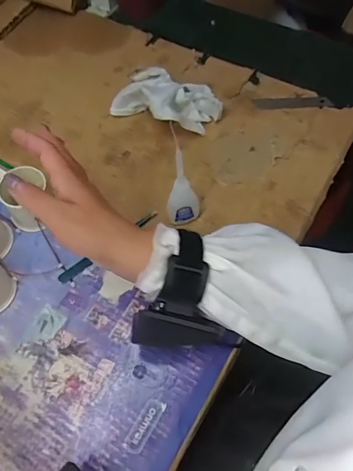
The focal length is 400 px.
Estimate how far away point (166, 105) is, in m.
0.477
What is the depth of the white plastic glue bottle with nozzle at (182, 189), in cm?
39.2
